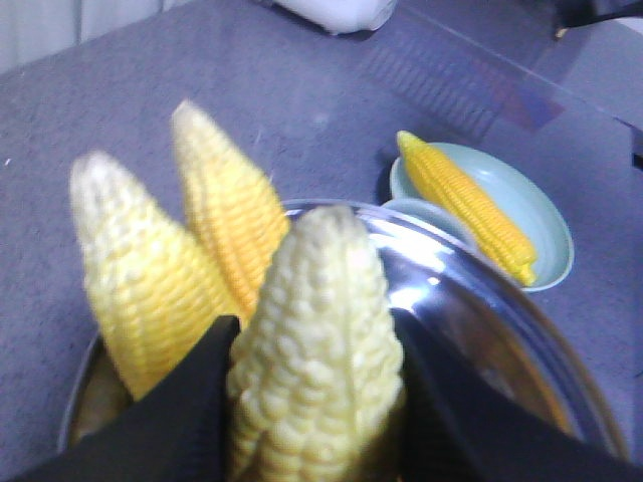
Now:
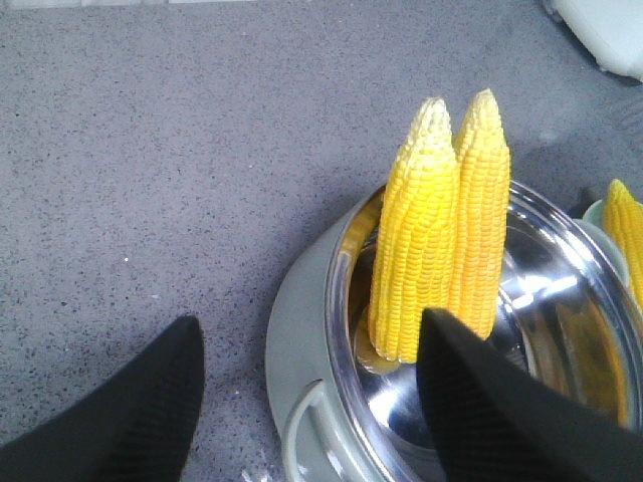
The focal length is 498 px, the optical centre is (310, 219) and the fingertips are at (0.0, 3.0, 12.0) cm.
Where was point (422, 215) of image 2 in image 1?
[173, 351]
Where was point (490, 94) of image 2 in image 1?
[190, 110]
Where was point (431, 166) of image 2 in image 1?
[141, 271]
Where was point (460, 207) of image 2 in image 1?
[236, 287]
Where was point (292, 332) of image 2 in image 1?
out of view
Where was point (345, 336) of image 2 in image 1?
out of view
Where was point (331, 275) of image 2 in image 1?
out of view
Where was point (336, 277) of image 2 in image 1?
out of view
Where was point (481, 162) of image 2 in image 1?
[230, 209]
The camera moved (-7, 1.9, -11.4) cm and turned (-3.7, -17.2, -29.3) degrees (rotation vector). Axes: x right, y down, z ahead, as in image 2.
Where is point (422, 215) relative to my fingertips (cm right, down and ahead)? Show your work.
Same point in image 1: (173, 351)
Lens distortion: small
With the camera's turn undone = (173, 351) rotated by (3.7, 17.2, 29.3) degrees = (284, 270)
Disparity in x = 284 - 422 = -138 px
Pixels from centre = 284 - 310 = -26 px
Depth = (focal length * move right - pixels from centre * move ahead) / disparity = (498 * (-7) - (-26) * (-11.4)) / (-138) = (-3486 - 296.4) / (-138) = -3782.4 / (-138) = 27.4 cm
Right of the camera = (x - centre x) * depth / focal length = (422 - 310) * 27.4 / 498 = 6.2 cm
Down from the camera = (y - centre y) * depth / focal length = (215 - 219) * 27.4 / 498 = -0.2 cm
Offset = (right, down, depth) - fingertips = (6.2, -0.2, 27.4) - (0.0, 3.0, 12.0) = (6.2, -3.2, 15.4) cm
Between the fingers? no
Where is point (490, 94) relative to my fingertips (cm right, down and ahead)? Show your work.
Same point in image 1: (190, 110)
Lens distortion: small
With the camera's turn undone = (190, 110) rotated by (3.7, 17.2, 29.3) degrees = (412, 70)
Disparity in x = 412 - 490 = -78 px
Pixels from centre = 412 - 310 = 102 px
Depth = (focal length * move right - pixels from centre * move ahead) / disparity = (498 * (-7) - 102 * (-11.4)) / (-78) = (-3486 - (-1162.8)) / (-78) = -2323.2 / (-78) = 29.8 cm
Right of the camera = (x - centre x) * depth / focal length = (490 - 310) * 29.8 / 498 = 10.8 cm
Down from the camera = (y - centre y) * depth / focal length = (94 - 219) * 29.8 / 498 = -7.5 cm
Offset = (right, down, depth) - fingertips = (10.8, -7.5, 29.8) - (0.0, 3.0, 12.0) = (10.8, -10.5, 17.8) cm
Between the fingers? no
